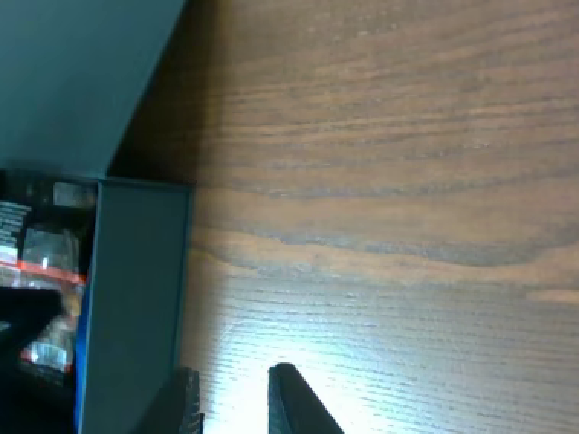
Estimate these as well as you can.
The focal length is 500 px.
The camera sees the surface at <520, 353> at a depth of 24.2 centimetres.
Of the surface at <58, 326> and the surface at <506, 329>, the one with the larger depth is the surface at <58, 326>.
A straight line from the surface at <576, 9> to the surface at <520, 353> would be 15.6 centimetres long.
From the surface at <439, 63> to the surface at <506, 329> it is 13.2 centimetres.
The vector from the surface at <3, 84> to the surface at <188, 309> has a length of 19.0 centimetres.
